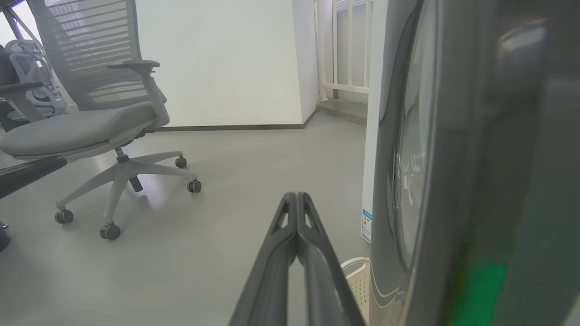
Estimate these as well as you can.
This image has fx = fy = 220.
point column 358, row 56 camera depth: 68 inches
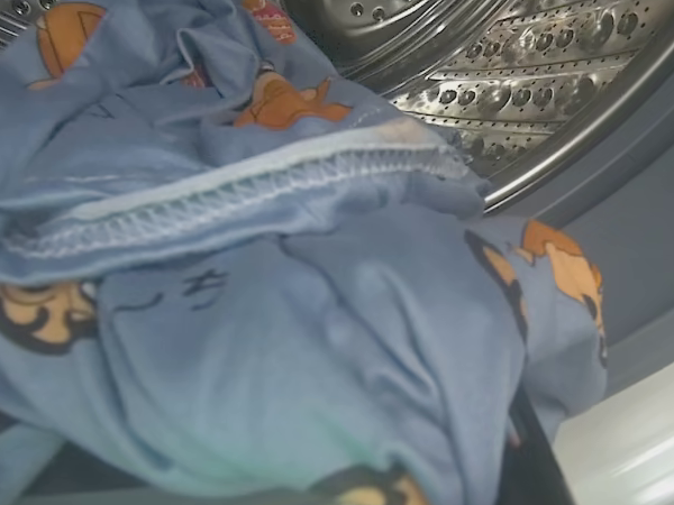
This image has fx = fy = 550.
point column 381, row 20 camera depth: 15 inches
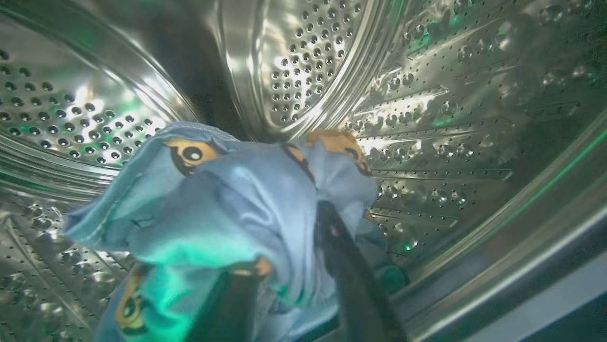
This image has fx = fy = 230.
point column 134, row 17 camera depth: 7 inches
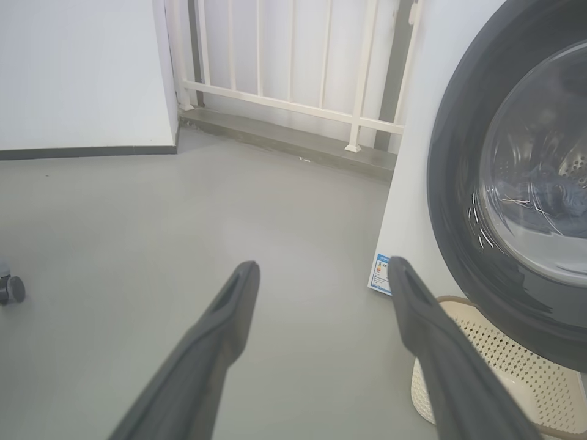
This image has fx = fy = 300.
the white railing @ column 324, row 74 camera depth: 57 inches
